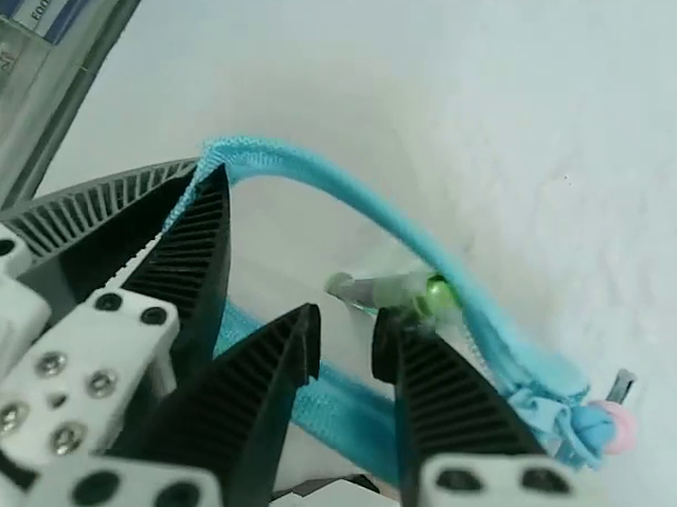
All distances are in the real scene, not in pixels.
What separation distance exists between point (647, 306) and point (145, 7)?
51.6 centimetres

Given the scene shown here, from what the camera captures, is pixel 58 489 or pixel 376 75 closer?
pixel 58 489

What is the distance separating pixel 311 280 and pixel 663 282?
212 millimetres

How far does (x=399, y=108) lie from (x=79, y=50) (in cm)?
40.7

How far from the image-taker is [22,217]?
0.145m

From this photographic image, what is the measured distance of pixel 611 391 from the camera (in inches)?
10.34

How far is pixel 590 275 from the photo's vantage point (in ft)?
0.919

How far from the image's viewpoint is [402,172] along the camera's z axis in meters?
0.346

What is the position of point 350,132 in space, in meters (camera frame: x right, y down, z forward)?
(0.009, -0.090, 0.373)

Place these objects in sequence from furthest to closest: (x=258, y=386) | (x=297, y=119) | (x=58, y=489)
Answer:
(x=297, y=119), (x=258, y=386), (x=58, y=489)

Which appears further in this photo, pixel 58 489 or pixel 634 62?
pixel 634 62

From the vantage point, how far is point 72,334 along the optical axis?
11.2 centimetres

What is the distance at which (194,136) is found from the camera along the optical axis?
441mm

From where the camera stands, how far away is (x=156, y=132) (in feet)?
1.518

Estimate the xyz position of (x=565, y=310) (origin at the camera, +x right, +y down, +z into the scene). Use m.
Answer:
(0.128, 0.032, 0.282)

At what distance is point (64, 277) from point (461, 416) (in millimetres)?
110

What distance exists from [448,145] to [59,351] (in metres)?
0.280

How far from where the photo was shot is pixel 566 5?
32.3cm

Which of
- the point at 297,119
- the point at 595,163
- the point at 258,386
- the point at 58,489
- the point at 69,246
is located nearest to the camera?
the point at 58,489

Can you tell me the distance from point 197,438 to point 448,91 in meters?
0.312

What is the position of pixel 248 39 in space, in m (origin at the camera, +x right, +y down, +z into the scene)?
(-0.078, -0.186, 0.439)

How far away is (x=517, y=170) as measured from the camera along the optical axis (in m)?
0.312
